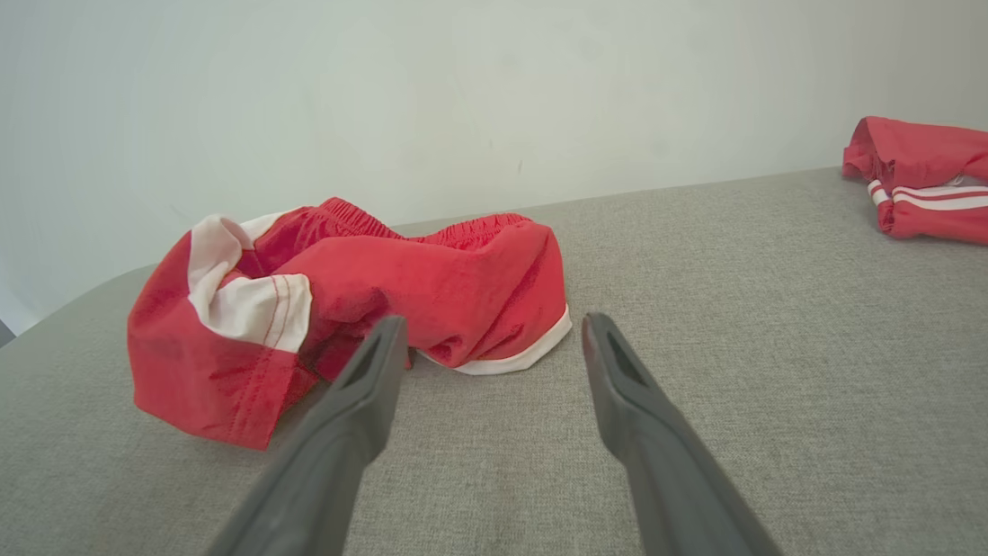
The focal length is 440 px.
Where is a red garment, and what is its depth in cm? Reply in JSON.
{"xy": [271, 290], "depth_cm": 20.0}
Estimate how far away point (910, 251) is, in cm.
26.1
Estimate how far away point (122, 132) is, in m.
0.650
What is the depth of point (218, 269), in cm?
22.3
